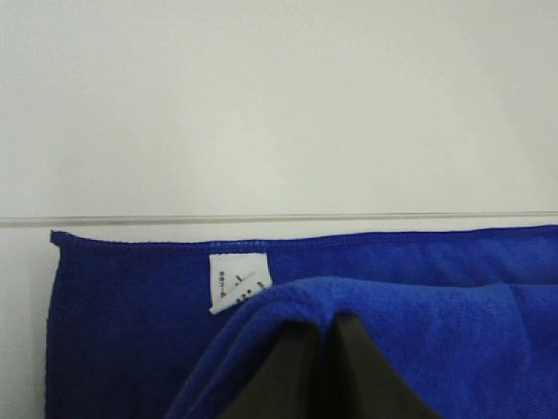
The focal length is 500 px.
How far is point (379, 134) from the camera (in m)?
0.304
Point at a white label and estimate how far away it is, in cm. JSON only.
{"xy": [239, 284], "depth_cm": 21.7}
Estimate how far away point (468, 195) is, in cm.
31.0
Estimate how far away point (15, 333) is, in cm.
17.7
